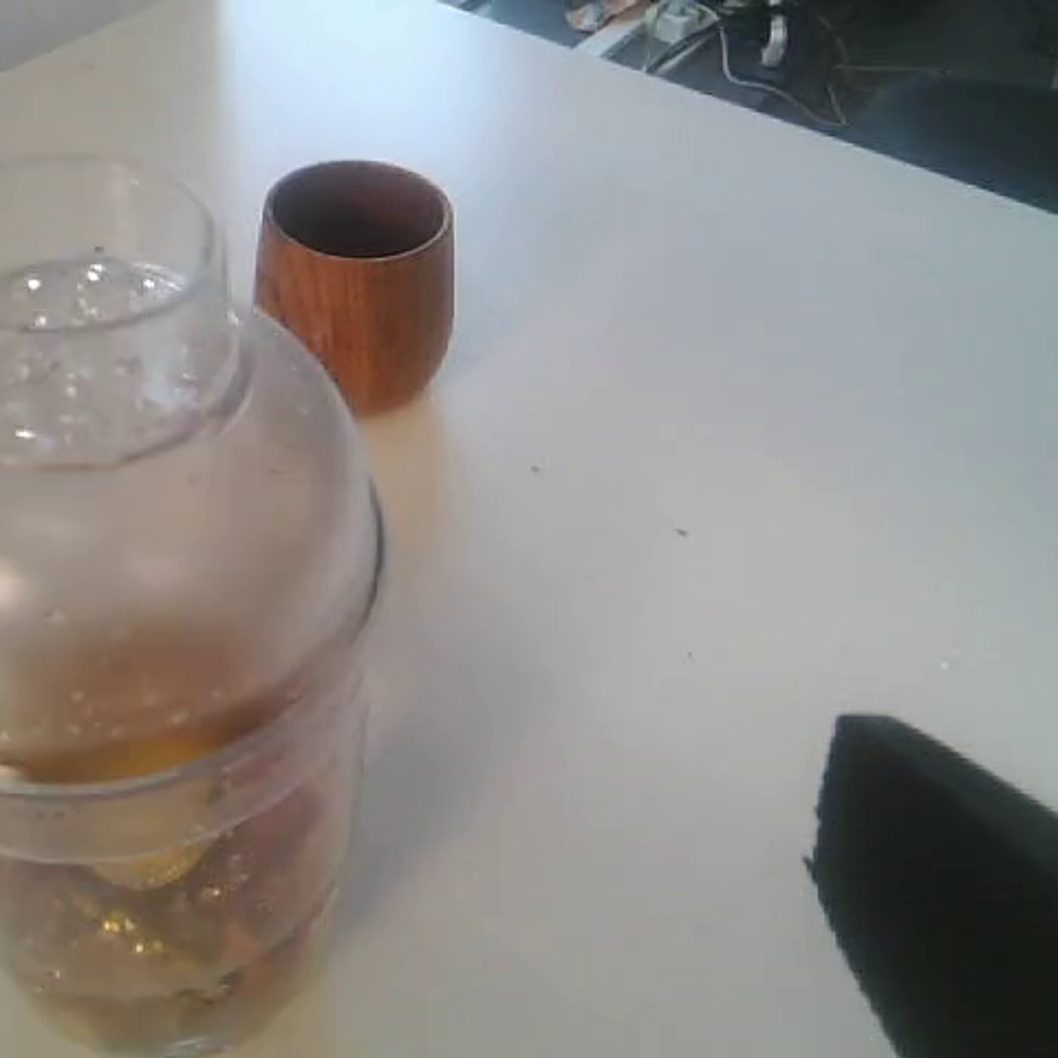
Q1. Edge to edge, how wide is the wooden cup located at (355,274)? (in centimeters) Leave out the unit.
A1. 7.1

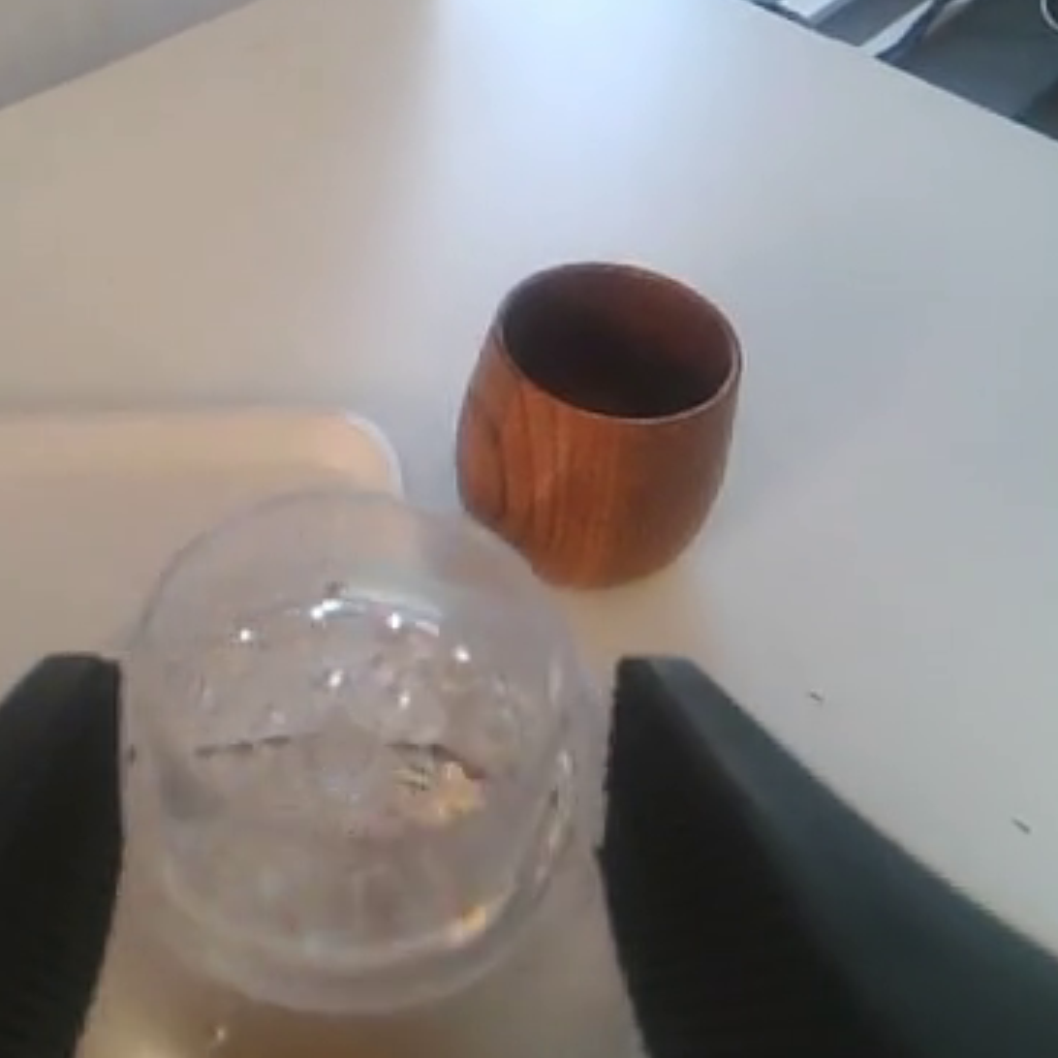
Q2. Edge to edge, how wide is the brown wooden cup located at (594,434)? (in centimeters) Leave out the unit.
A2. 7.0

